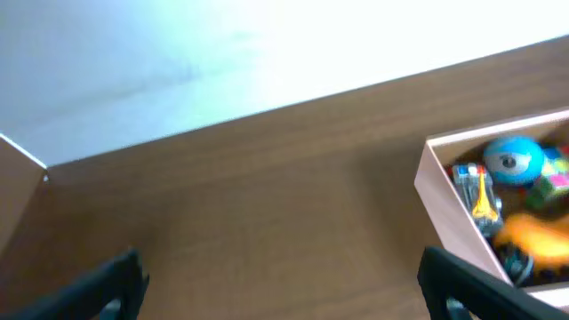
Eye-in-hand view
1. how far away is the surface at 321,41 from the camera in this shot
Reply in plain English.
That's 51.9 centimetres.
2. I'd like to know the distance between the surface at 321,41 and the surface at 467,99. Reply in plain English.
~28.7 centimetres
3. The surface at 43,144 is how far from the camera? Reply in plain English.
Its depth is about 61.4 centimetres.
4. For this image, determine the depth of the surface at 312,189. Reply in plain English.
I'd estimate 47.5 centimetres.
5. Compute the norm of the vector from the surface at 278,225 to the surface at 312,189. Reply in plain English.
Looks like 8.1 centimetres.
6. what is distance between the surface at 546,84 and the surface at 545,87
Reply in plain English.
I get 1.0 centimetres.
7. How far into the scene is the surface at 546,84, counting from the camera? Reply in plain English.
The surface at 546,84 sits about 50.9 centimetres away.
